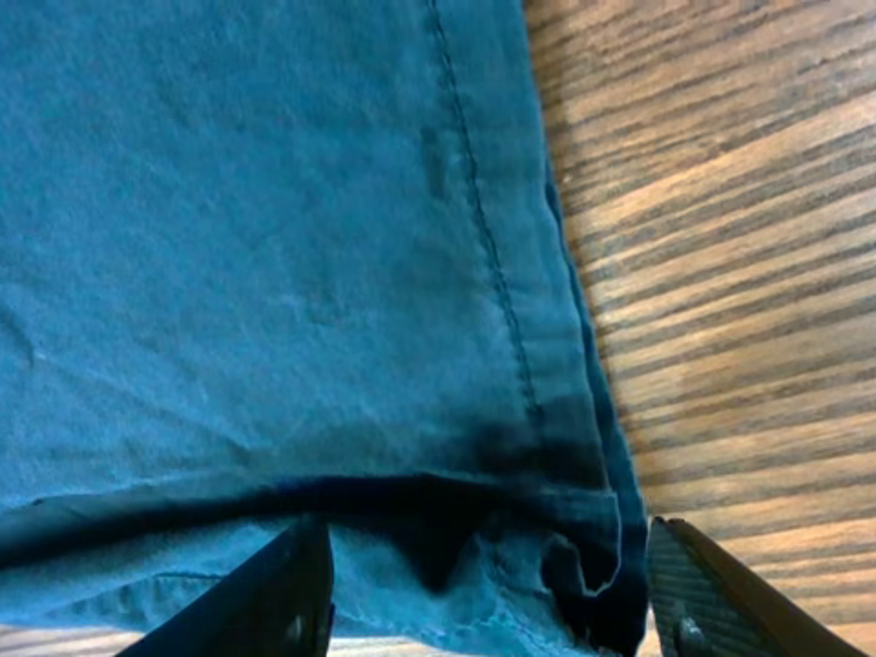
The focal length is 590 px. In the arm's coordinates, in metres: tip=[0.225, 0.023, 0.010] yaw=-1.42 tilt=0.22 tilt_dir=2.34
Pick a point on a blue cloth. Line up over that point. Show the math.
Blue cloth: at (260, 336)
Where the gripper would land: (522, 457)
Gap right in the picture ≈ -0.049 m
Gap up in the picture ≈ 0.021 m
Picture right, in the arm's axes = (cos(yaw), sin(yaw)) = (cos(-1.42), sin(-1.42)) = (0.150, -0.989)
Picture up, in the arm's axes = (-sin(yaw), cos(yaw)) = (0.989, 0.150)
Move = gap right × picture right + gap up × picture up = -0.049 × (0.150, -0.989) + 0.021 × (0.989, 0.150) = (0.013, 0.052) m
New position = tip + move = (0.225, 0.023) + (0.013, 0.052) = (0.238, 0.075) m
Distance to move = √(0.013² + 0.052²) = 0.054 m
Lined up to begin with (within 0.02 m)? 0.054 ≥ 0.02, so no
